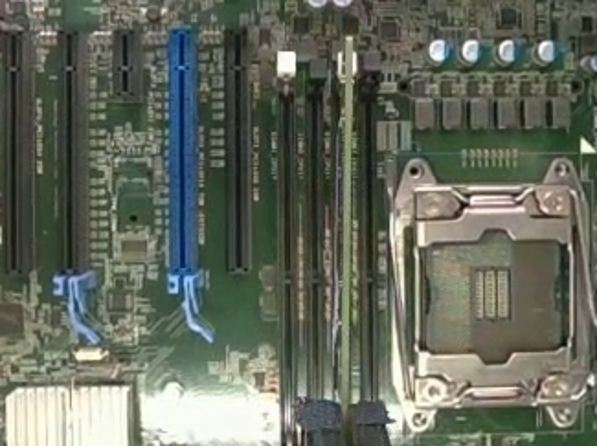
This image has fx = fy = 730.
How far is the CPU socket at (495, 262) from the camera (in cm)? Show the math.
True size ≈ 8.4 cm
Opposite edges: (494, 184), (499, 406)
Size in pixels = √((499 − 494)² + (406 − 184)²) = 222 px
Distance = focal length × true size ÷ size in pixels = 730 × 8.4 ÷ 222 = 27.6 cm
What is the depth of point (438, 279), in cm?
27.3
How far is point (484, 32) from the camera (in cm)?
27.7
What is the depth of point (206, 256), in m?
0.272
